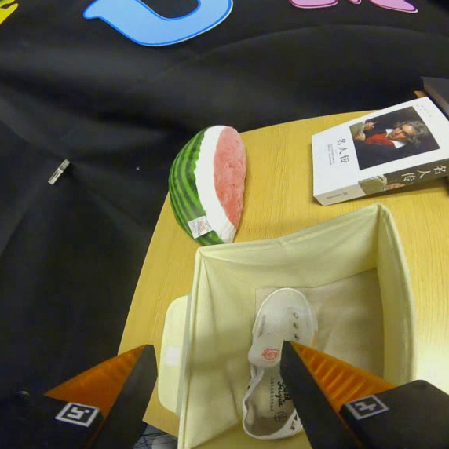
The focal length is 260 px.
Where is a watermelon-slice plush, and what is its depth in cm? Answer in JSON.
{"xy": [209, 164], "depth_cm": 44.1}
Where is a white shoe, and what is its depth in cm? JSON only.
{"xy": [293, 317], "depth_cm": 30.6}
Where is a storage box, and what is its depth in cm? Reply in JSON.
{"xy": [338, 260], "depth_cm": 27.4}
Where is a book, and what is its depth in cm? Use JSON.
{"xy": [397, 148], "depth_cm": 28.8}
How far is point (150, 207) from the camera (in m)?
1.01
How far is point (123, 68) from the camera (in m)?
0.48
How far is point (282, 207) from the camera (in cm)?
46.3
